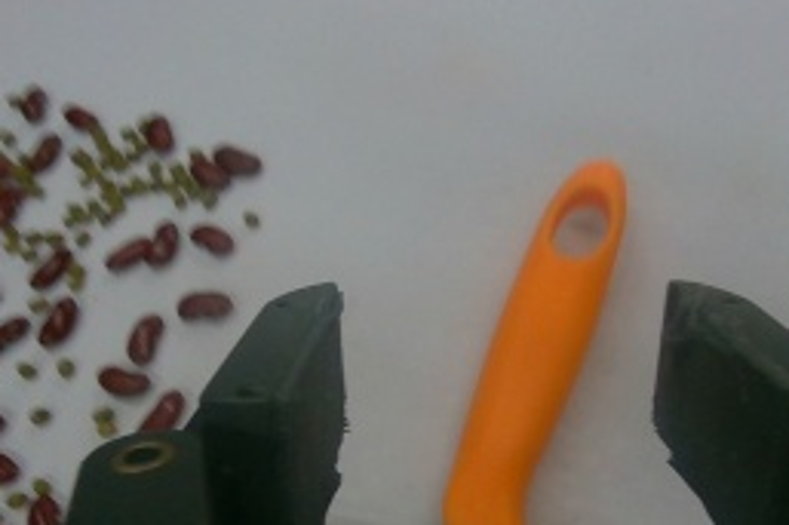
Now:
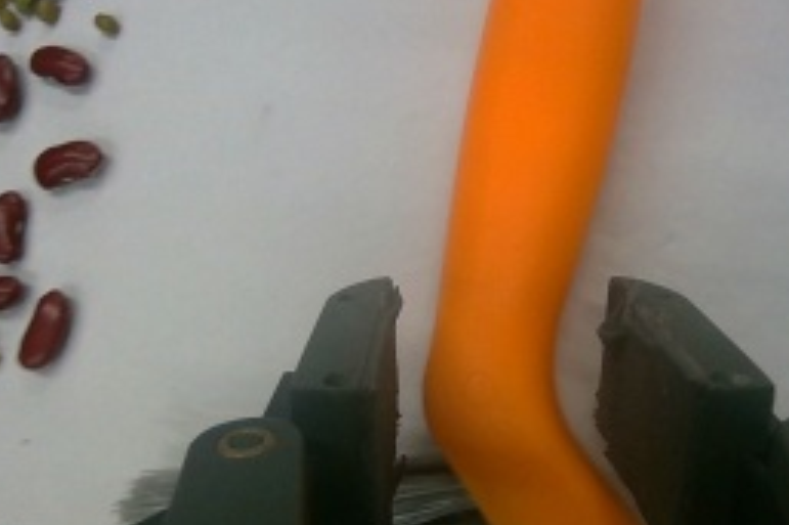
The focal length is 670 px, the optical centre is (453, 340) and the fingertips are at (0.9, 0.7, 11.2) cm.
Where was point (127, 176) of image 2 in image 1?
[246, 321]
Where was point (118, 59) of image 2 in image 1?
[255, 244]
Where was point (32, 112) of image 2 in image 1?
[181, 262]
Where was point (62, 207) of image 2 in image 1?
[192, 333]
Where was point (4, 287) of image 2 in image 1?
[136, 381]
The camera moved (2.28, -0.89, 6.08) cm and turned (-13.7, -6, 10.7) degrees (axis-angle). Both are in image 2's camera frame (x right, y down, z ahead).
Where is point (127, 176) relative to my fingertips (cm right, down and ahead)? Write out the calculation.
In image 1: (246, 321)
Lens distortion: small
Without the rotation = (246, 321) rotated by (13.7, 6, -10.7) degrees = (301, 193)
Parallax in x = 301 - 127 = 174 px
Pixels from centre = 301 - 453 = -152 px
Depth = (focal length * move right - pixels from centre * move ahead) / parallax = (670 * 2.28 - (-152) * 6.08) / 174 = (1527.6 - (-924.16)) / 174 = 2451.76 / 174 = 14.1 cm
Right of the camera = (x - centre x) * depth / focal length = (127 - 453) * 14.1 / 670 = -6.9 cm
Down from the camera = (y - centre y) * depth / focal length = (176 - 340) * 14.1 / 670 = -3.5 cm
Offset = (right, down, depth) - fingertips = (-6.9, -3.5, 14.1) - (0.9, 0.7, 11.2) = (-7.8, -4.2, 2.9) cm
If I closed now, would that point be between the fingertips? no
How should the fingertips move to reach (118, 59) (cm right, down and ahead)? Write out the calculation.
In image 1: (255, 244)
Lens distortion: small
Without the rotation = (255, 244) rotated by (13.7, 6, -10.7) degrees = (290, 112)
Parallax in x = 290 - 118 = 172 px
Pixels from centre = 290 - 453 = -163 px
Depth = (focal length * move right - pixels from centre * move ahead) / parallax = (670 * 2.28 - (-163) * 6.08) / 172 = (1527.6 - (-991.04)) / 172 = 2518.64 / 172 = 14.6 cm
Right of the camera = (x - centre x) * depth / focal length = (118 - 453) * 14.6 / 670 = -7.3 cm
Down from the camera = (y - centre y) * depth / focal length = (59 - 340) * 14.6 / 670 = -6.1 cm
Offset = (right, down, depth) - fingertips = (-7.3, -6.1, 14.6) - (0.9, 0.7, 11.2) = (-8.2, -6.8, 3.4) cm
If I closed now, would that point be between the fingertips? no
